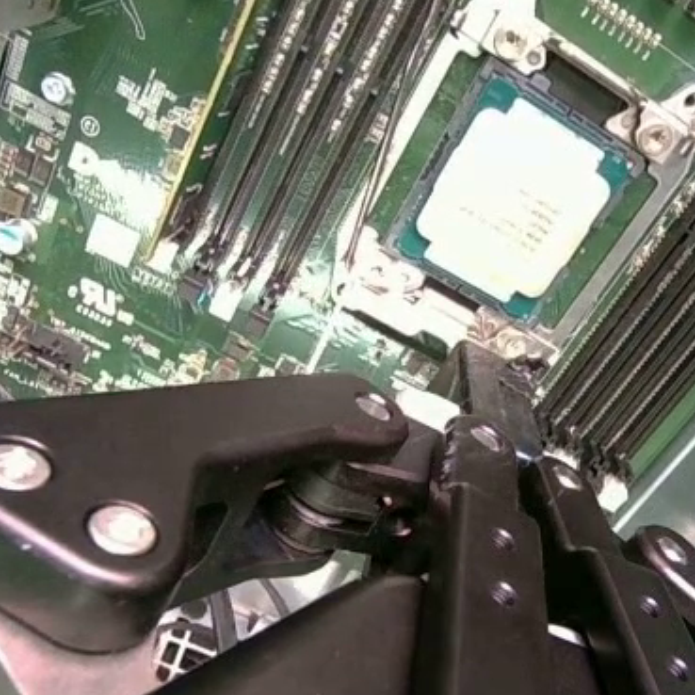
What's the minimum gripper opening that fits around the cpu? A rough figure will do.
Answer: 4cm
